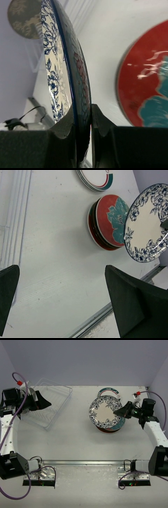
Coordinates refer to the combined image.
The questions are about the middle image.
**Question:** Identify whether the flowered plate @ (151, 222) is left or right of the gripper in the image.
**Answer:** right

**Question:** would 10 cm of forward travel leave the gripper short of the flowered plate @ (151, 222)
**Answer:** yes

